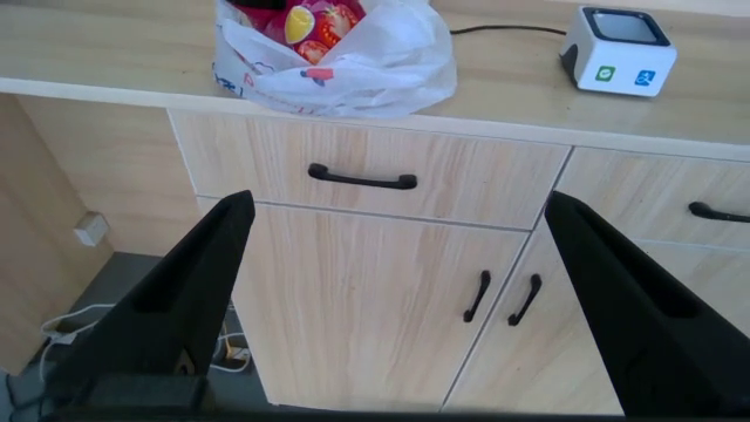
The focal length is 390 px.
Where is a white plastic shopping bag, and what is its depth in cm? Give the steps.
Position in the image: (383, 75)
Endpoints: (216, 59), (454, 59)
Apparent size = 454 - 216 = 238 px
True size ≈ 23.9 cm
Distance = focal length * true size / apparent size = 390 * 23.9 / 238 = 39.2 cm
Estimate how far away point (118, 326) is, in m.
0.08
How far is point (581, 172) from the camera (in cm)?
43.8
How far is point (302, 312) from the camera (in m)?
0.71
